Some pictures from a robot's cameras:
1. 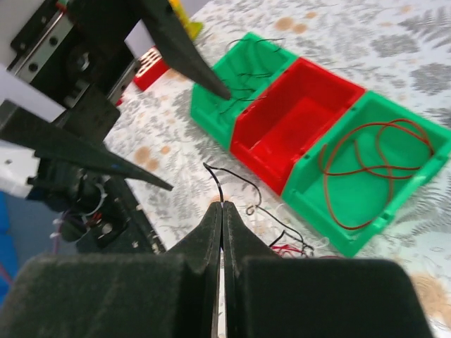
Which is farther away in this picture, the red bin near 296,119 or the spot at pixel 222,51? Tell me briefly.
The spot at pixel 222,51 is further.
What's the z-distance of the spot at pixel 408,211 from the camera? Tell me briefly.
Its depth is about 358 mm.
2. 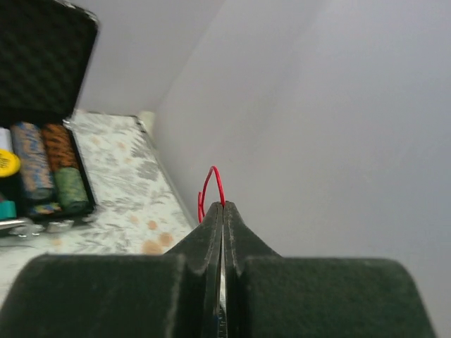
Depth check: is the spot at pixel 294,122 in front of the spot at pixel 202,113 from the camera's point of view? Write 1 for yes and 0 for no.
1
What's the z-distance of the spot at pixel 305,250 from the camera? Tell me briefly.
490 mm or so.
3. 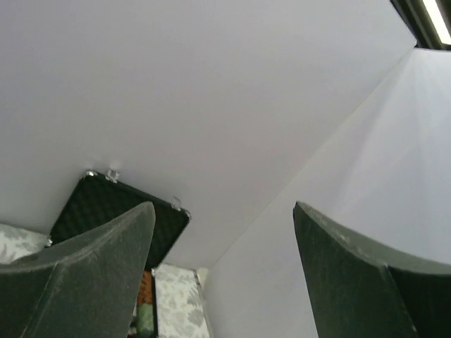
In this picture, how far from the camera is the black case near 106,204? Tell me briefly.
Roughly 684 mm from the viewpoint.
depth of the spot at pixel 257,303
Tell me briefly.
It's about 774 mm away.
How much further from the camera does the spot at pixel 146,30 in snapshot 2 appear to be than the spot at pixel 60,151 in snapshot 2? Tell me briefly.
81 mm farther.
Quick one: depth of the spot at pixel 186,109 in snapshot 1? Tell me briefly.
It's 577 mm away.
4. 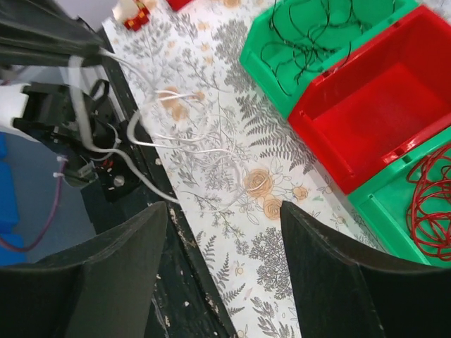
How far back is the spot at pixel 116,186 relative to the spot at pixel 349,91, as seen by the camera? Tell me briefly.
Looks like 85 mm.
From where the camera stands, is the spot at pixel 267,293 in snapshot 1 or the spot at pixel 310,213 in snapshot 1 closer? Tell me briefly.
The spot at pixel 267,293 in snapshot 1 is nearer.
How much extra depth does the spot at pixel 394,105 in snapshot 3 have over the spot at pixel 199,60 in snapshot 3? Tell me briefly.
by 110 mm
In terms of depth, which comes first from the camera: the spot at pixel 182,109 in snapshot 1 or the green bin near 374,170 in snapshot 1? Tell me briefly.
The green bin near 374,170 in snapshot 1 is in front.
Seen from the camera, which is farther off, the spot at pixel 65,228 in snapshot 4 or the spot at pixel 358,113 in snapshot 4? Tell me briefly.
That would be the spot at pixel 65,228 in snapshot 4.
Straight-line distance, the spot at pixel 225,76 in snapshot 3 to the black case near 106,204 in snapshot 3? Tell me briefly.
It comes to 426 mm.
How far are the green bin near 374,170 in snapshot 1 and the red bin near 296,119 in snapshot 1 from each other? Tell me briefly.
Looks like 148 mm.
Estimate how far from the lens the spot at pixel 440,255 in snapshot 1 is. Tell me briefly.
328 mm.
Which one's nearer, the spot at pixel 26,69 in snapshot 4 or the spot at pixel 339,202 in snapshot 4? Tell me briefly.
The closer one is the spot at pixel 339,202 in snapshot 4.
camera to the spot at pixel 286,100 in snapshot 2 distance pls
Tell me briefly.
505 mm from the camera.
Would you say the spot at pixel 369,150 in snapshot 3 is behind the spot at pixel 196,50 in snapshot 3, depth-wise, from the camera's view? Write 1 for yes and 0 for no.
1
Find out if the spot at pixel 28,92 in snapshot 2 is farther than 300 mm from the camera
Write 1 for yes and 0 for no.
1
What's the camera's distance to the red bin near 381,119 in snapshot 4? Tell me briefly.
348 mm, roughly.
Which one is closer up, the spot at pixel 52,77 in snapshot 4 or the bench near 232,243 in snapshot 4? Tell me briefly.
It looks like the bench near 232,243 in snapshot 4 is nearer.
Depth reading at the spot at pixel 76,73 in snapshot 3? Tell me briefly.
The camera is 545 mm from the spot at pixel 76,73 in snapshot 3.
